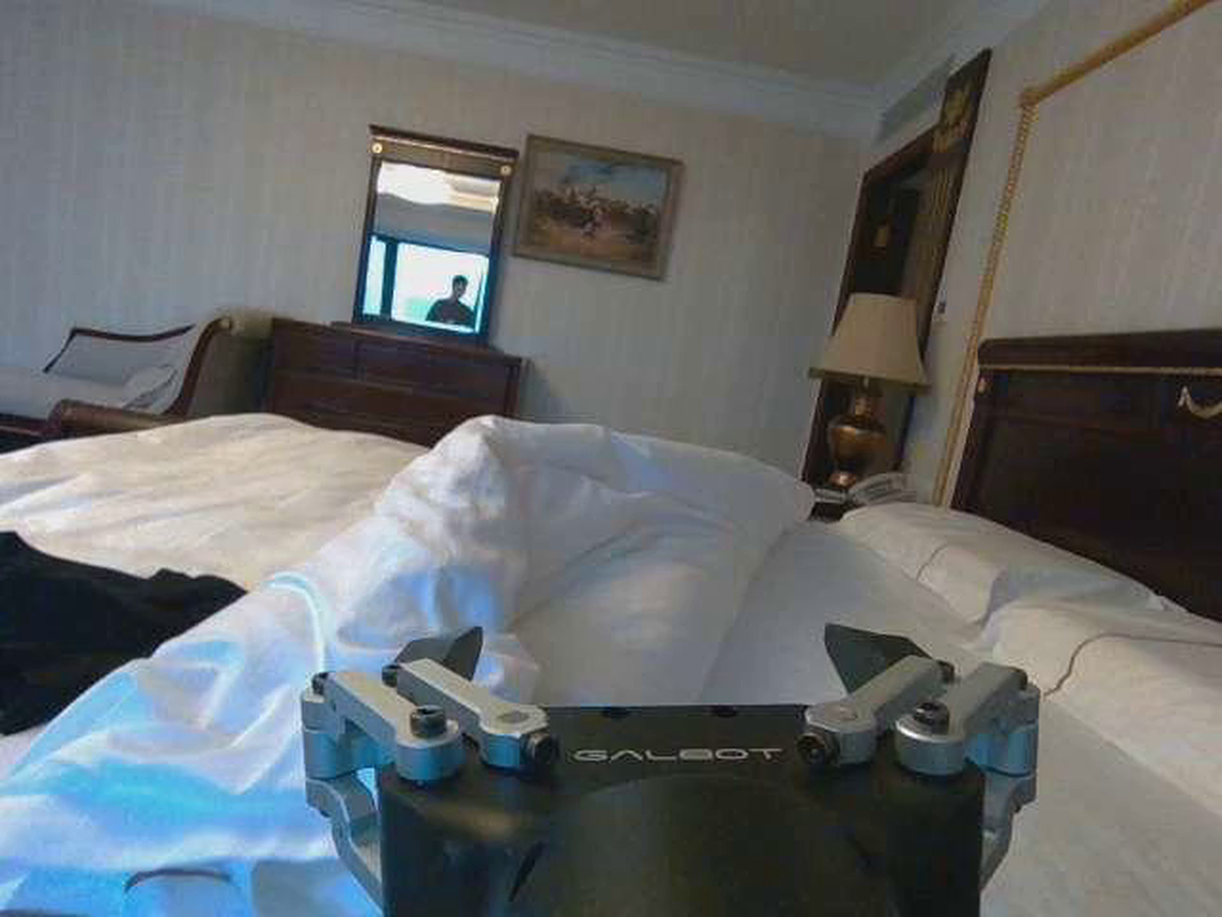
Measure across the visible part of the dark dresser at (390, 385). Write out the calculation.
Physical size ≈ 113.8 cm
Edges: (271, 366), (514, 405)
Size in pixels = √((514 − 271)² + (405 − 366)²) = 246 px
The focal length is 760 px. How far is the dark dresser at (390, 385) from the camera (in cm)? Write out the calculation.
Depth = focal length × physical size ÷ size in pixels = 760 × 113.8 ÷ 246 = 351.6 cm
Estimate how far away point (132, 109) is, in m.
3.758
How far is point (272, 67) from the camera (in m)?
3.743
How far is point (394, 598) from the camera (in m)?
0.440
